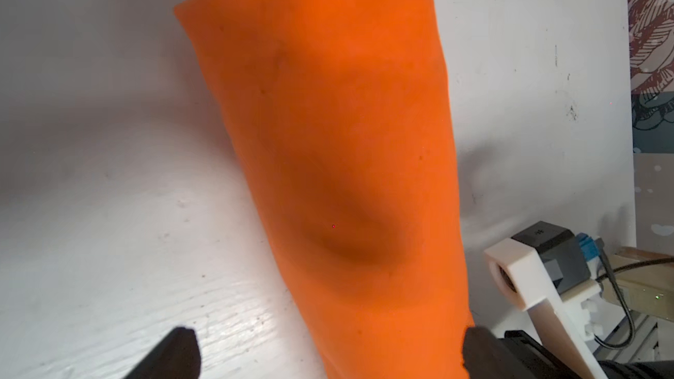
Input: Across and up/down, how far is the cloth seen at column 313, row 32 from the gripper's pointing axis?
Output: left 0.6 cm / up 7.0 cm
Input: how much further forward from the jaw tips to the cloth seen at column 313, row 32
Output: 4.0 cm
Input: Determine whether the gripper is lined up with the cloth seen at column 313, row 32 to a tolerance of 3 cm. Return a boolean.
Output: false
